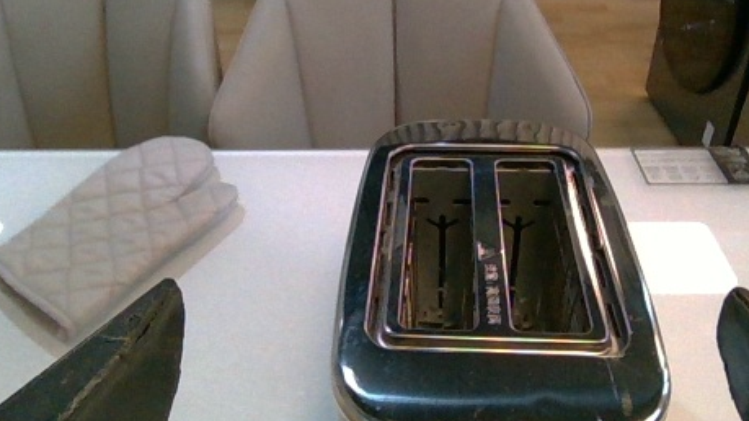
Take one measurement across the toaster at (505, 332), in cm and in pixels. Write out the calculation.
Actual size ≈ 15.0 cm
Edge pixels: (335, 332), (658, 332)
Size in pixels = 658 − 335 = 323 px
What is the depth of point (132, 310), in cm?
8.8
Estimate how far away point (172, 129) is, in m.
0.96
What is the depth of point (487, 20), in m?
0.87
